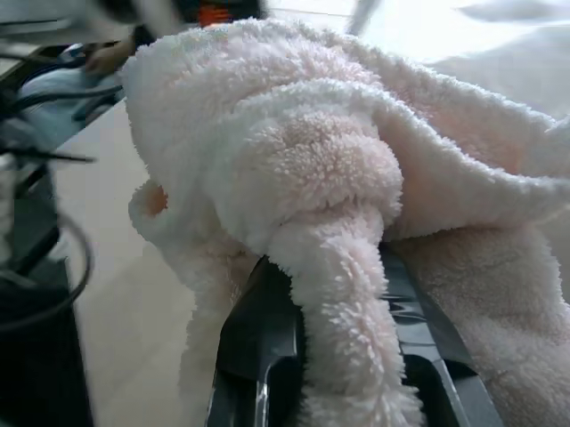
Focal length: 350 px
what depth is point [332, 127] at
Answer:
6.3 centimetres.
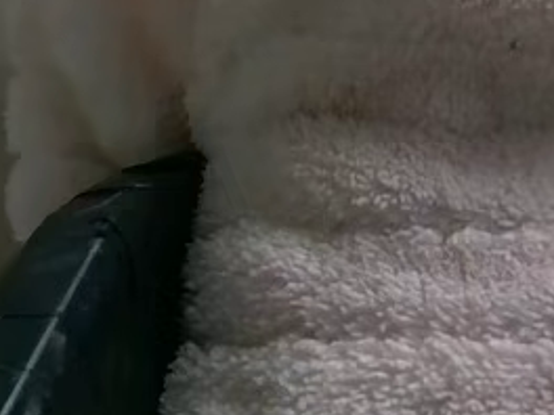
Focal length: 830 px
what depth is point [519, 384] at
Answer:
6.3 centimetres.
